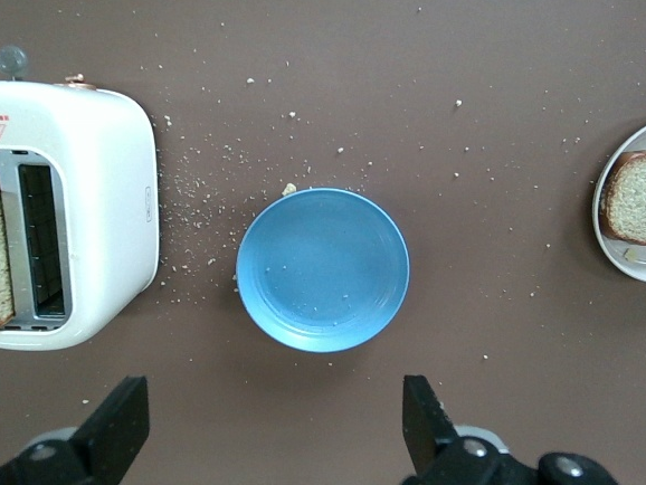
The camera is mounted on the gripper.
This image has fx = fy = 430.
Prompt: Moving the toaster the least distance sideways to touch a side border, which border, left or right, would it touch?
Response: left

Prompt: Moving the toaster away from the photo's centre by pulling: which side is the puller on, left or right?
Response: left

